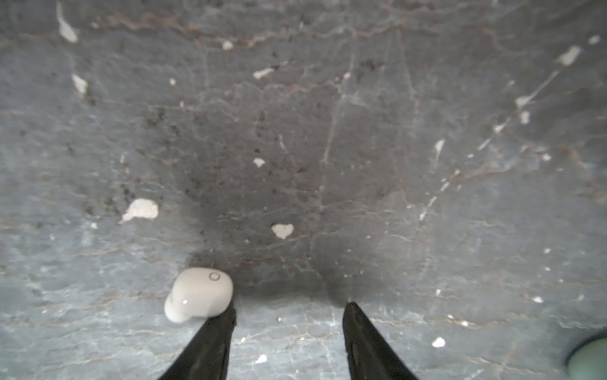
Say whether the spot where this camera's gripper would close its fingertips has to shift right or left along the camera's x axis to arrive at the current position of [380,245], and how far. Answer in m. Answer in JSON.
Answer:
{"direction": "right", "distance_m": 0.040}

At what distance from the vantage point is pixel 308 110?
0.070 m

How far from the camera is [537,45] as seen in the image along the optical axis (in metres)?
0.069

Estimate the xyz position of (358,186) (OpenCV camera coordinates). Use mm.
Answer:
(26, -2, 81)

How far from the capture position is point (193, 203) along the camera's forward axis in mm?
77

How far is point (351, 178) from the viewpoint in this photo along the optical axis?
0.080 meters

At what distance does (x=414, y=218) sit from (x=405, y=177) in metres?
0.019

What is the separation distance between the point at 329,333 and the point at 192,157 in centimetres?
10.1

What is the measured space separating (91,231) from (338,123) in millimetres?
96

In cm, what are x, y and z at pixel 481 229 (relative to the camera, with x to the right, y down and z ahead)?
(8.4, 1.6, 9.3)

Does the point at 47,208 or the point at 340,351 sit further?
the point at 340,351

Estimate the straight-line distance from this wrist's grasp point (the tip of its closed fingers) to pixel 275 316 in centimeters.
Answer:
1.0

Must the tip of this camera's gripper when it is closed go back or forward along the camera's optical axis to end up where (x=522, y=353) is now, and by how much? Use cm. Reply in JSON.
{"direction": "forward", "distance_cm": 3.5}

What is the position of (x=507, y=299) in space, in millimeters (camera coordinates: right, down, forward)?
(114, 53, 111)

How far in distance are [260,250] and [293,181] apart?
31 mm

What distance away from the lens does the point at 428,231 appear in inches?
3.60

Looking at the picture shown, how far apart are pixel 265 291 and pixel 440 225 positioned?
8.1cm

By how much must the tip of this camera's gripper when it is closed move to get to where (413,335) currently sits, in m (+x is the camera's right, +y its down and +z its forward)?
(0.068, 0.023, 0.020)

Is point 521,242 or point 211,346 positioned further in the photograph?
point 521,242

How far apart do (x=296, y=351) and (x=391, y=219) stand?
0.264 ft

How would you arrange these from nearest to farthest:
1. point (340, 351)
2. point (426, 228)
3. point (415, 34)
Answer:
point (415, 34), point (426, 228), point (340, 351)

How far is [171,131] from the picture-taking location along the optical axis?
0.068m

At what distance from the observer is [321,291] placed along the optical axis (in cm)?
9.8

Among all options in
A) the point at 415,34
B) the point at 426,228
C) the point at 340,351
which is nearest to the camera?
the point at 415,34

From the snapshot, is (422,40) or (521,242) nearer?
(422,40)

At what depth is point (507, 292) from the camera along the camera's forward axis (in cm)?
10.9

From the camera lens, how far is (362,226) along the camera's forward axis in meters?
0.088
